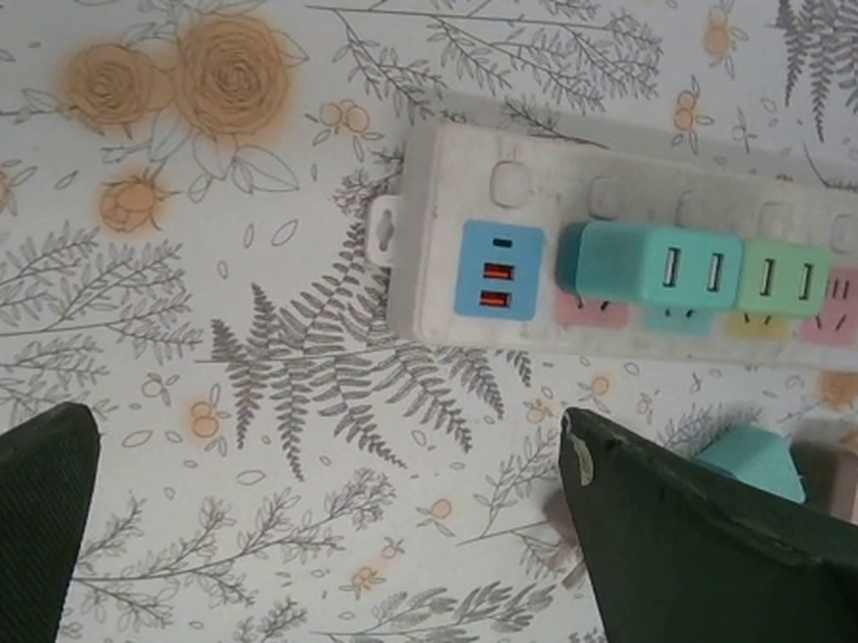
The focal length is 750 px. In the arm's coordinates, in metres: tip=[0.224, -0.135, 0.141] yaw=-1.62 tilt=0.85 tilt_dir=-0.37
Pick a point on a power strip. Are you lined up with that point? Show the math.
Power strip: at (473, 181)
Going straight down, the gripper lands at: (206, 350)
Gap right in the picture ≈ 0.088 m
Gap up in the picture ≈ 0.059 m
Picture right, in the arm's axes = (cos(yaw), sin(yaw)) = (cos(-1.62), sin(-1.62)) = (-0.049, -0.999)
Picture up, in the arm's axes = (-sin(yaw), cos(yaw)) = (0.999, -0.049)
Move = gap right × picture right + gap up × picture up = 0.088 × (-0.049, -0.999) + 0.059 × (0.999, -0.049) = (0.055, -0.091) m
Goal = tip + move = (0.224, -0.135) + (0.055, -0.091) = (0.279, -0.226) m
Distance to move = √(0.055² + (-0.091)²) = 0.106 m
Lined up (within 0.02 m)? 0.106 ≥ 0.02, so no
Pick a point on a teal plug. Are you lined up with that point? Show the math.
Teal plug: at (619, 261)
Going straight down, the gripper lands at: (206, 350)
Gap right in the picture ≈ 0.123 m
Gap up in the picture ≈ 0.031 m
Picture right, in the arm's axes = (cos(yaw), sin(yaw)) = (cos(-1.62), sin(-1.62)) = (-0.049, -0.999)
Picture up, in the arm's axes = (-sin(yaw), cos(yaw)) = (0.999, -0.049)
Move = gap right × picture right + gap up × picture up = 0.123 × (-0.049, -0.999) + 0.031 × (0.999, -0.049) = (0.025, -0.124) m
Goal = tip + move = (0.224, -0.135) + (0.025, -0.124) = (0.249, -0.259) m
Distance to move = √(0.025² + (-0.124)²) = 0.126 m
Lined up (within 0.02 m)? 0.126 ≥ 0.02, so no
